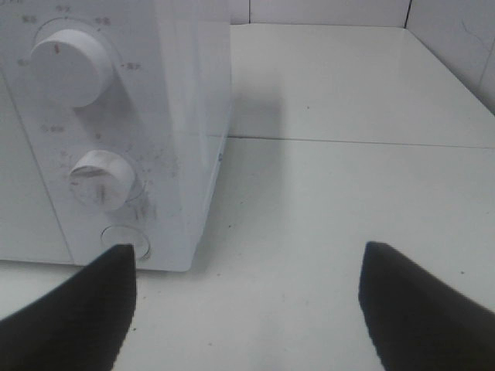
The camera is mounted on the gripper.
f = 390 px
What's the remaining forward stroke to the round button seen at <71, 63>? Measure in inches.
~4.1 inches
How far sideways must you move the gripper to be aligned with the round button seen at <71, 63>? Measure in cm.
8.7 centimeters left
